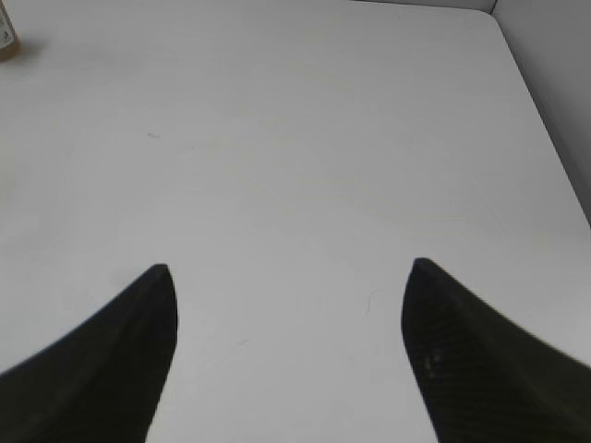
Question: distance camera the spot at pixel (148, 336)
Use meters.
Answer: 0.097 m.

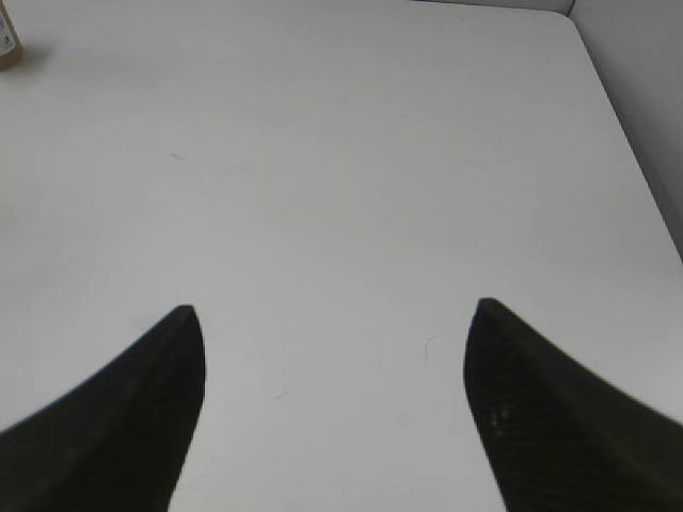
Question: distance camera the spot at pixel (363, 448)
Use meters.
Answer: 0.303 m.

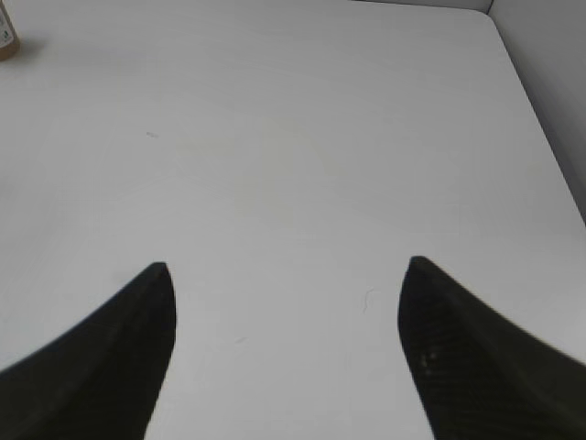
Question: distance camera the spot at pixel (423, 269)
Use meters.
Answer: 0.113 m.

